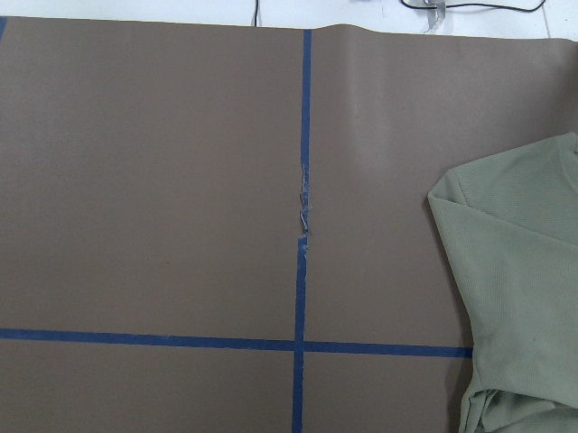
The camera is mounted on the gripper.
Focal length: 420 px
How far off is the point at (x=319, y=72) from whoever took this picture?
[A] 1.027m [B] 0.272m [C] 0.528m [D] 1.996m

[C]

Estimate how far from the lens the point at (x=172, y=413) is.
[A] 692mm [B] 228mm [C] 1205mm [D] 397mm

[D]

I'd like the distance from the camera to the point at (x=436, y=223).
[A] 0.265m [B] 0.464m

[B]

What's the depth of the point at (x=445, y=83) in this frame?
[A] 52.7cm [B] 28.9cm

[A]

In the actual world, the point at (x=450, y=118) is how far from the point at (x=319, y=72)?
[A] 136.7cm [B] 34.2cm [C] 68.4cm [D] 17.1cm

[D]

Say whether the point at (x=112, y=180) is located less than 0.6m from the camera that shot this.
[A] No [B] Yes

[B]

